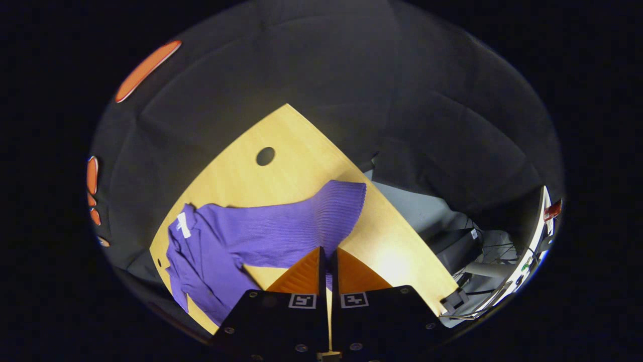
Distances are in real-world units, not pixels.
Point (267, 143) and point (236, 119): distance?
11.9 cm
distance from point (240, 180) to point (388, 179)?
101.4 cm
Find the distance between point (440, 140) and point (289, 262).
68.8 cm
